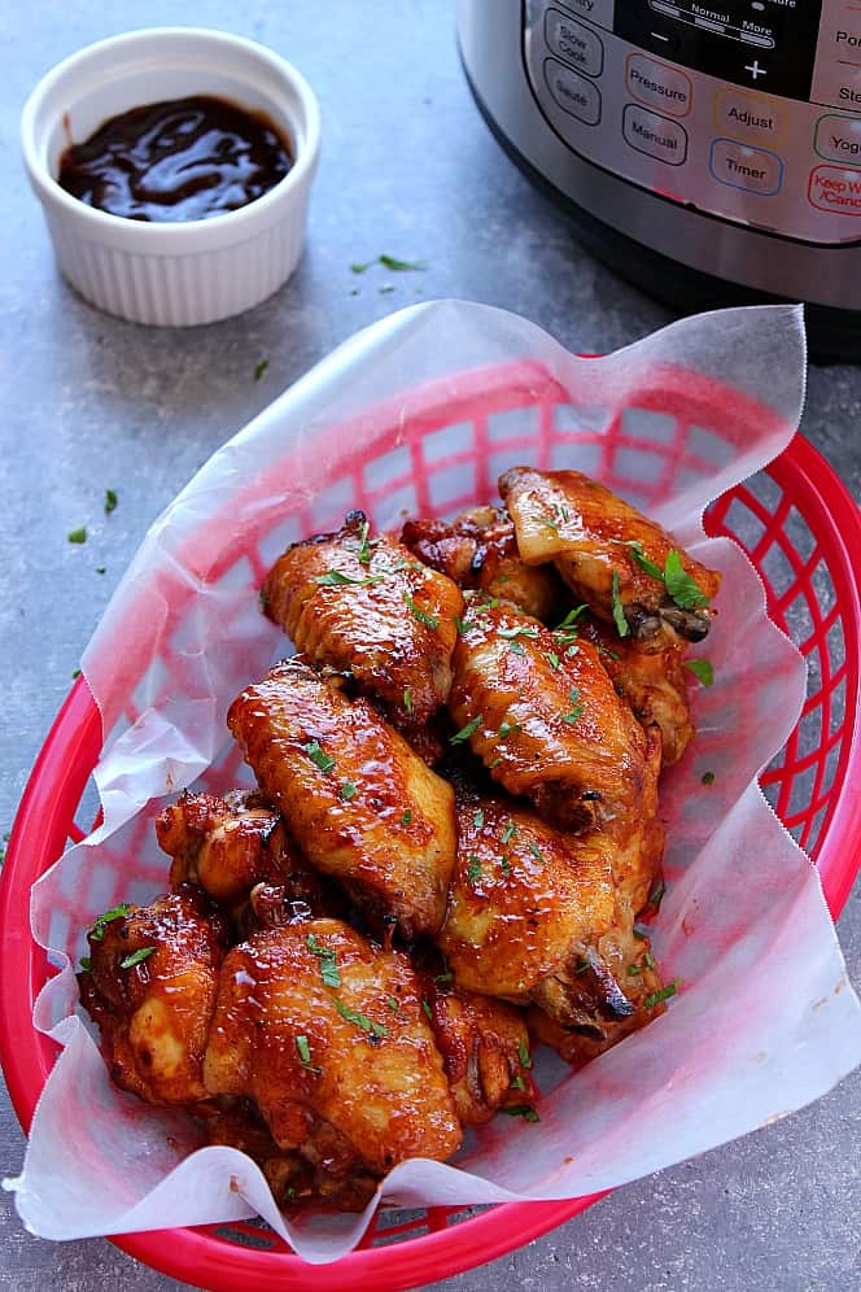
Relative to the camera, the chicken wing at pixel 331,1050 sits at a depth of 50.7 centimetres.
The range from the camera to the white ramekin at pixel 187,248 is 70.1 centimetres.
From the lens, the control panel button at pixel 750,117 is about 61.4 centimetres away.
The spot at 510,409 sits 65.1 centimetres from the camera.
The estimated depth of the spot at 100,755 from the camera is 59.1 centimetres.
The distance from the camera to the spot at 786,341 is 63.5 centimetres.
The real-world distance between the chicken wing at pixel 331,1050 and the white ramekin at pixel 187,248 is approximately 29.6 centimetres.
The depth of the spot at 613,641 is 58.7 centimetres.
